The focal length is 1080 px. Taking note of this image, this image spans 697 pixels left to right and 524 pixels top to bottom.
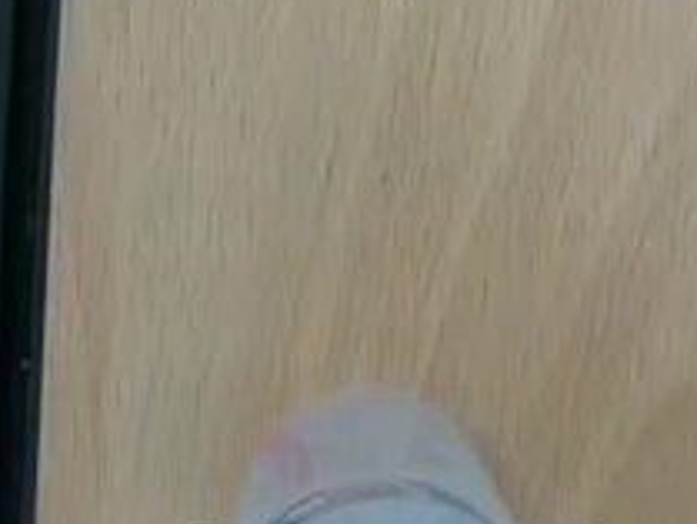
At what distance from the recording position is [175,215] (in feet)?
0.489

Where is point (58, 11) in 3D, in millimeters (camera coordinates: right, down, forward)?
(-39, -33, 149)

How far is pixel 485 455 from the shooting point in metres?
0.148

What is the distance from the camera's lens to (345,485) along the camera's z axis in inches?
4.25

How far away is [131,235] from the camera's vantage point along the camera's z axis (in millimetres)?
150

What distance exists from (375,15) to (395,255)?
0.031 m

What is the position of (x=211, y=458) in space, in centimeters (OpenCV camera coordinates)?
(-1.9, 2.8, 15.1)

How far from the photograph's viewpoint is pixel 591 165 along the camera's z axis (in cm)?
14.4

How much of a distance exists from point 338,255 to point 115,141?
34mm

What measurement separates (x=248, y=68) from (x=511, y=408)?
5.7 centimetres

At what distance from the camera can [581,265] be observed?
145mm

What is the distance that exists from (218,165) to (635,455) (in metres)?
0.068

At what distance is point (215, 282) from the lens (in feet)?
0.489

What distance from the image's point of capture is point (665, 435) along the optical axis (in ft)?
0.476

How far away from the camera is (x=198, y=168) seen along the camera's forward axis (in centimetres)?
14.8

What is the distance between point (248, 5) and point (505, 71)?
35mm

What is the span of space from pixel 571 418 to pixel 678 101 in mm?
43

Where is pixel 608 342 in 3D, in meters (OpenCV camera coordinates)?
(0.034, 0.011, 0.145)
